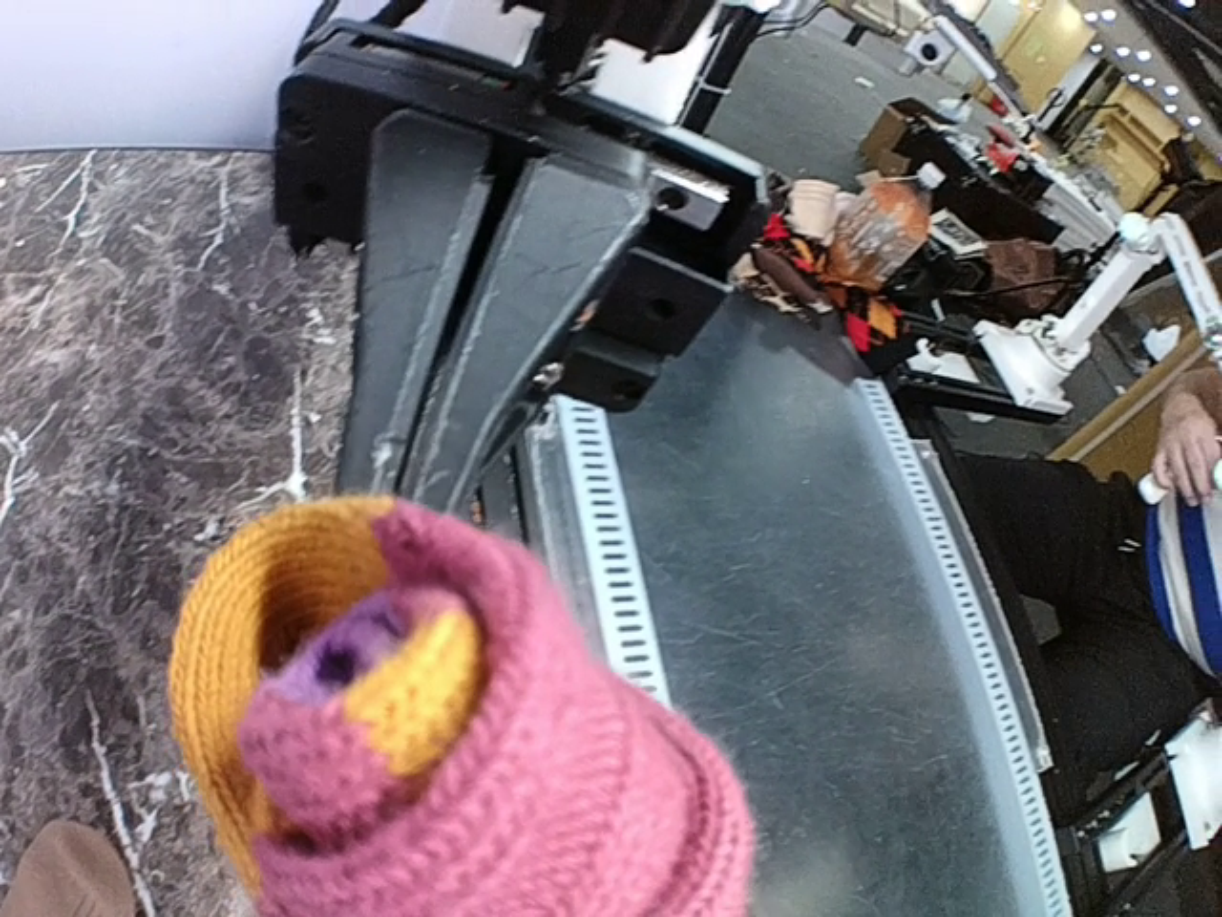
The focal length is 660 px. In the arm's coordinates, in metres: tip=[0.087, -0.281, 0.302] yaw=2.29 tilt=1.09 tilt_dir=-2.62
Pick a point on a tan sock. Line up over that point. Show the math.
Tan sock: at (96, 877)
Spot straight below the gripper: (427, 855)
Error right in the image ≈ -0.186 m
Error up in the image ≈ -0.051 m
Image right, in the arm's axes = (cos(yaw), sin(yaw)) = (cos(2.29), sin(2.29)) = (-0.659, 0.752)
Image up, in the arm's axes = (-sin(yaw), cos(yaw)) = (-0.752, -0.659)
Move = error right · image right + error up · image up = -0.186 · (-0.659, 0.752) + (-0.051) · (-0.752, -0.659) = (0.161, -0.106) m
Goal = tip + move = (0.087, -0.281) + (0.161, -0.106) = (0.248, -0.387) m
Distance to move = √(0.161² + (-0.106)²) = 0.193 m
Lined up already (within 0.02 m)? 0.193 ≥ 0.02, so no
